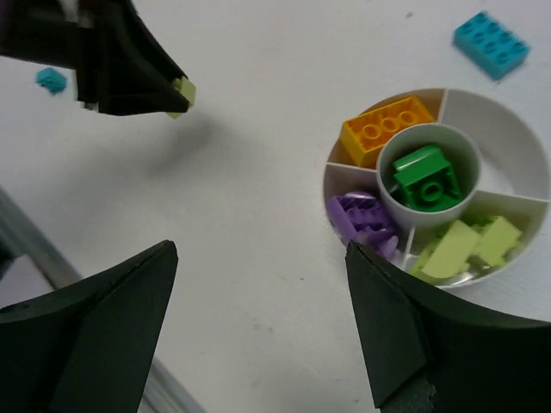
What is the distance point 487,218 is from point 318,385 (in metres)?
0.206

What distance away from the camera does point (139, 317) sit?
112 mm

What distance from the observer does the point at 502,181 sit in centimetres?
28.8

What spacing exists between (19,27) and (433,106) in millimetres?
325

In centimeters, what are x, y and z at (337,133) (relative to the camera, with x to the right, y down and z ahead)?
(6.8, -8.6, 37.1)

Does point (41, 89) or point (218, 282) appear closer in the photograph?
point (218, 282)

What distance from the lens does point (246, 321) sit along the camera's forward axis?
13.82 inches

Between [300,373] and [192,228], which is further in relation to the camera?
[192,228]

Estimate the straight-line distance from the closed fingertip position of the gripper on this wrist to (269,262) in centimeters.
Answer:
21.3

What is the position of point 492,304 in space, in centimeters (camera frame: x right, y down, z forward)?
(18.3, 7.8, 28.1)

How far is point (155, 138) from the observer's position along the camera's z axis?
0.464 m

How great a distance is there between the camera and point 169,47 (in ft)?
1.648

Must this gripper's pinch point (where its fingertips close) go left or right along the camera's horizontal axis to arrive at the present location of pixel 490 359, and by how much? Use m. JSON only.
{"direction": "right", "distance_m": 0.040}

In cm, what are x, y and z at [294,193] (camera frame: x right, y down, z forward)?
(2.1, -2.0, 37.0)

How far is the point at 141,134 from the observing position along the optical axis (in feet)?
1.556

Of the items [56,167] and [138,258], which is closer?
[138,258]

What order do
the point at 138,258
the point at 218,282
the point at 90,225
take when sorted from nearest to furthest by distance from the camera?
the point at 138,258
the point at 218,282
the point at 90,225

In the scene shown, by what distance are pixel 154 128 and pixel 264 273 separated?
0.264 metres

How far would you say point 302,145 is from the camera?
382mm

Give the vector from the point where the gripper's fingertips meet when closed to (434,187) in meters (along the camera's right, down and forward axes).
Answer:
(0.113, -0.033, 0.077)

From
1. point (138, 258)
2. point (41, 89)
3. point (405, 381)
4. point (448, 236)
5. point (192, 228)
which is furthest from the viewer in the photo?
point (41, 89)

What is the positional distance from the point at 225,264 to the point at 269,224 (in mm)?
66

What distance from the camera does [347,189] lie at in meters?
0.282

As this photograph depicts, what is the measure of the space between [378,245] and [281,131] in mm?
201

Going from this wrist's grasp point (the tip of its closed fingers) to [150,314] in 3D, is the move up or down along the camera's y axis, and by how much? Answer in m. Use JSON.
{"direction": "down", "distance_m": 0.021}

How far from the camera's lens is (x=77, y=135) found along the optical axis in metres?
0.522

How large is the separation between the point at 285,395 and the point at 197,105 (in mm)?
363
